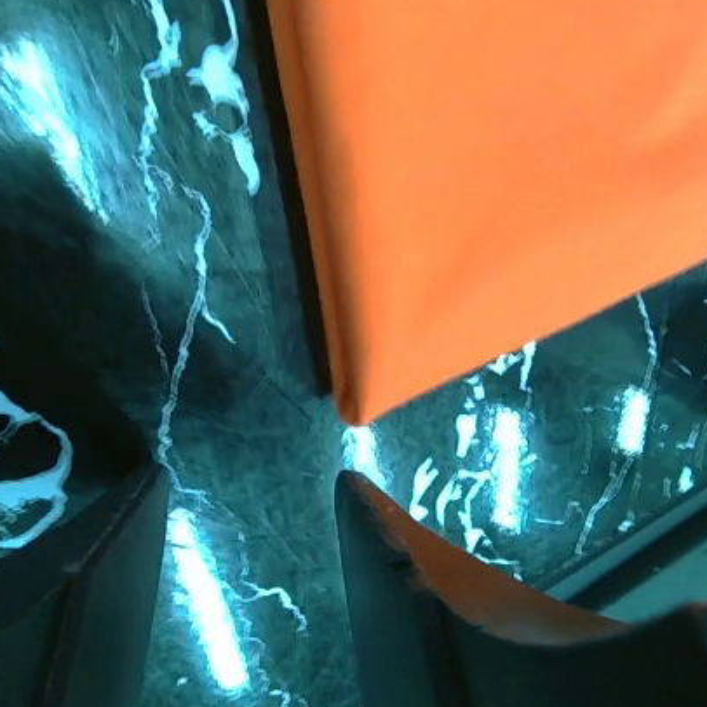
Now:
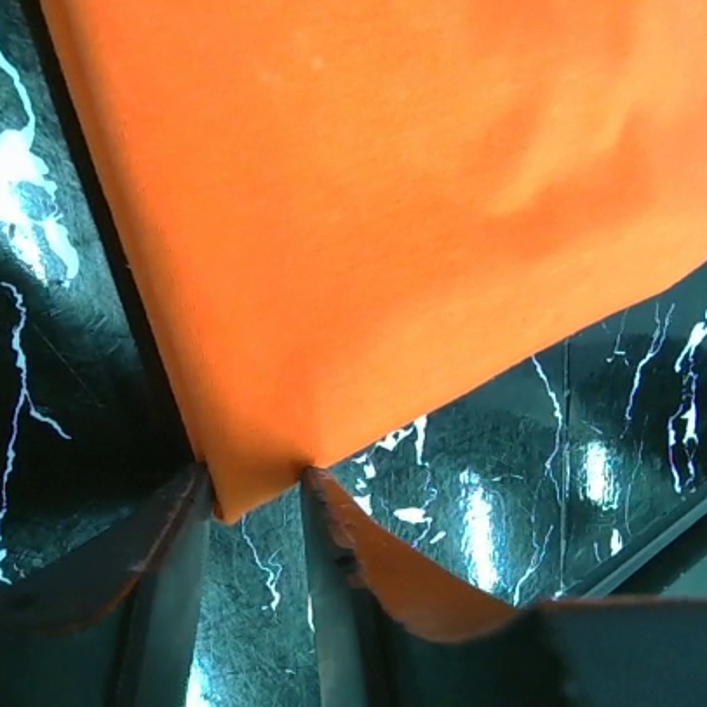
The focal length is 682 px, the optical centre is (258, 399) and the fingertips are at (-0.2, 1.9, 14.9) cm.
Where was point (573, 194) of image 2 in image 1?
out of view
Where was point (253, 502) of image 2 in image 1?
[381, 407]
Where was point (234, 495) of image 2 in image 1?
[370, 399]
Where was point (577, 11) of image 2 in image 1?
out of view
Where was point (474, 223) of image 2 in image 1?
[619, 152]
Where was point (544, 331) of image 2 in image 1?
[659, 264]
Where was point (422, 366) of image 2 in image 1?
[549, 288]
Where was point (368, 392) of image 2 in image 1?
[500, 309]
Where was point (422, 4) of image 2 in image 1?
out of view
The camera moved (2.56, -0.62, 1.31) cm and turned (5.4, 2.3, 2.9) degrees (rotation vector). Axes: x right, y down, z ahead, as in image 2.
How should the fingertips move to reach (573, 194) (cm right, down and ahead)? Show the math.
In image 1: out of view, so can't triangulate
Depth ≈ 16.6 cm
Right of the camera ≈ 7.8 cm
Down from the camera ≈ -5.1 cm
Offset = (right, down, depth) - fingertips = (7.8, -5.1, 16.6) - (-0.2, 1.9, 14.9) = (8.0, -7.0, 1.7) cm
Between the fingers? no
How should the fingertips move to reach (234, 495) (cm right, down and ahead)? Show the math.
In image 1: (370, 399)
Lens distortion: small
Without the rotation = (370, 399) rotated by (-5.4, -2.3, -2.9) degrees = (344, 458)
Disparity in x = 344 - 234 = 110 px
Pixels from centre = 344 - 258 = 86 px
Depth = (focal length × move right - pixels from centre × move ahead) / disparity = (682 × 2.56 - 86 × 1.31) / 110 = (1745.92 - 112.66) / 110 = 1633.26 / 110 = 14.8 cm
Right of the camera = (x - centre x) × depth / focal length = (234 - 258) × 14.8 / 682 = -0.5 cm
Down from the camera = (y - centre y) × depth / focal length = (495 - 399) × 14.8 / 682 = 2.1 cm
Offset = (right, down, depth) - fingertips = (-0.5, 2.1, 14.8) - (-0.2, 1.9, 14.9) = (-0.3, 0.2, -0.1) cm
Between the fingers? yes
